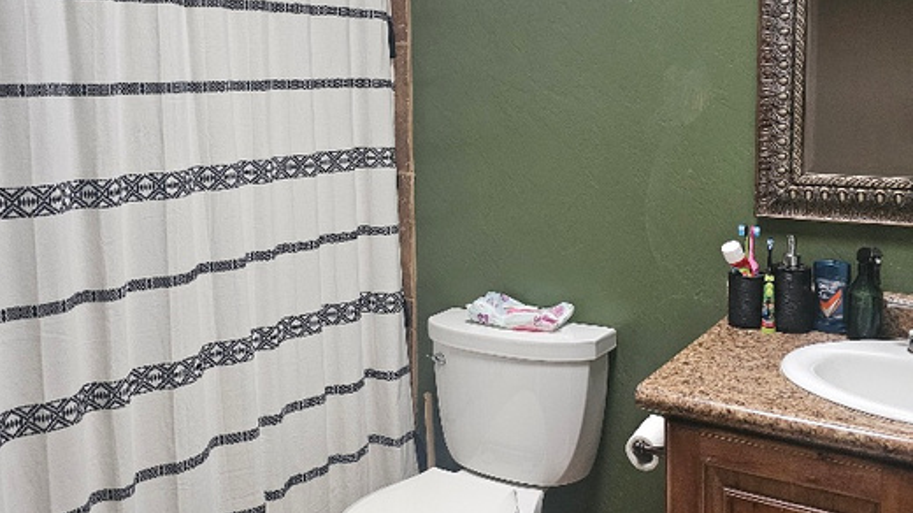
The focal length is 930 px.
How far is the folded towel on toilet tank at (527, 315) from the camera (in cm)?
230.3
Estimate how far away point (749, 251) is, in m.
2.023
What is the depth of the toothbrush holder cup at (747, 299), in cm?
193.1
